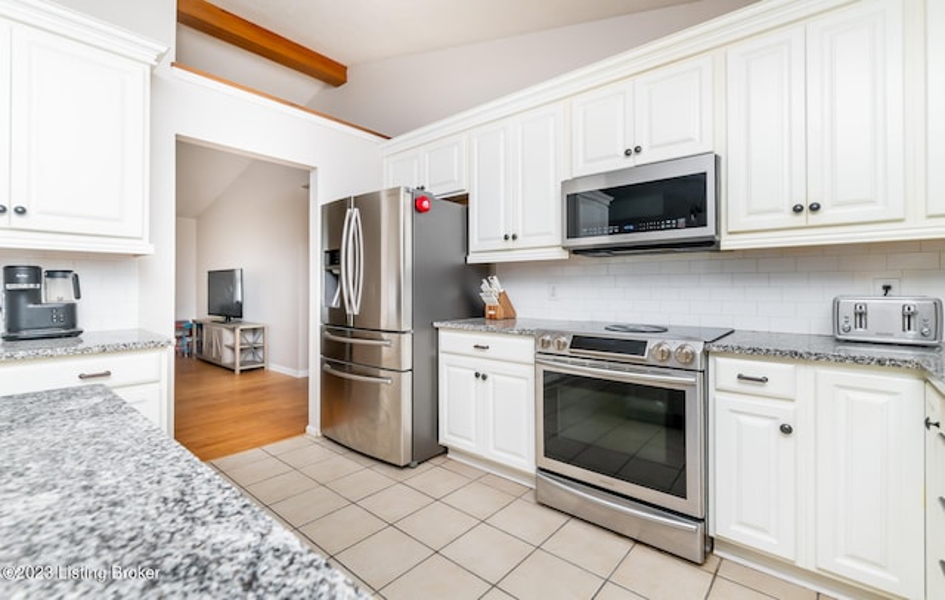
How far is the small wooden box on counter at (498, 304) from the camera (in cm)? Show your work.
Endpoints: (484, 312), (516, 312)
Real span ~ 21.5 cm
Apparent span = 516 - 484 = 32 px
Focal length ~ 430 px
Distance = focal length * real span / apparent span = 430 * 21.5 / 32 = 288.9 cm
